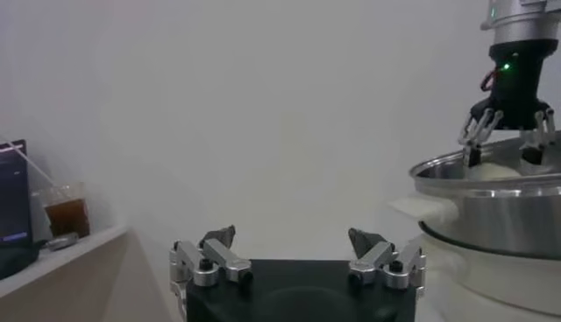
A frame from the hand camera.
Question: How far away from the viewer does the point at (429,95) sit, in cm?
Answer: 64 cm

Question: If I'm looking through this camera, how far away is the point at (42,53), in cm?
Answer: 68 cm

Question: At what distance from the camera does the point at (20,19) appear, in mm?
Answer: 673 mm

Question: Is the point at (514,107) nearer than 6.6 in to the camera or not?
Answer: no

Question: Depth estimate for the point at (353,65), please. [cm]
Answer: 65 cm

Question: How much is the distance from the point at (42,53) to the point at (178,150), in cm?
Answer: 40 cm

